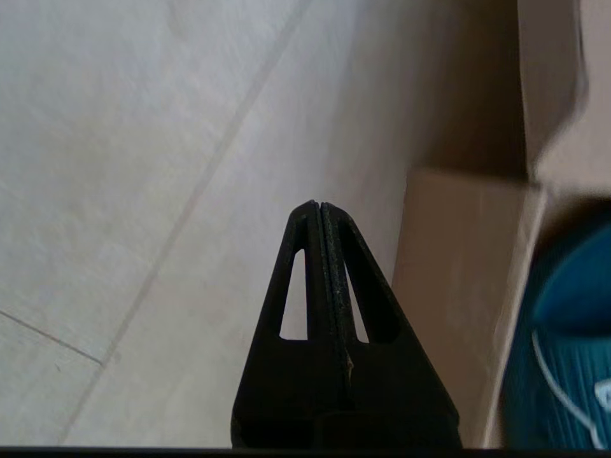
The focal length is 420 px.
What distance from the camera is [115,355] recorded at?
305 millimetres

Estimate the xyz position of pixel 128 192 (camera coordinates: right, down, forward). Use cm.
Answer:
(-12.3, -2.6, 28.2)

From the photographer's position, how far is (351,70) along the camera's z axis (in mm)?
284

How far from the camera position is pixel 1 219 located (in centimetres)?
27.4

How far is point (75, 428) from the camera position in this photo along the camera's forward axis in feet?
1.03

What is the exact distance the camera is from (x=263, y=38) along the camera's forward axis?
0.27 metres

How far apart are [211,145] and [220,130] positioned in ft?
0.04

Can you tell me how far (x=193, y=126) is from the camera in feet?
0.92

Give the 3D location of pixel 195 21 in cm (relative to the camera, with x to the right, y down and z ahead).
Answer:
(-7.1, -13.5, 26.5)

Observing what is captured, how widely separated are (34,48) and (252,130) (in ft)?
0.49

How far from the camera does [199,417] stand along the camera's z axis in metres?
0.32

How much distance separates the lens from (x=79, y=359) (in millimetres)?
302

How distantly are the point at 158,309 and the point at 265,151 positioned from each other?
140 millimetres

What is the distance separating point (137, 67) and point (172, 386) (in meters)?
0.23

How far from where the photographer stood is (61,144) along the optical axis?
270mm

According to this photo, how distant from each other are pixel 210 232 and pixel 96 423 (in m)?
0.18

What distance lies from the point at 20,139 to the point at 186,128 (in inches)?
4.36

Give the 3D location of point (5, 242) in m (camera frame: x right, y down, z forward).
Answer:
(-0.211, 0.009, 0.278)
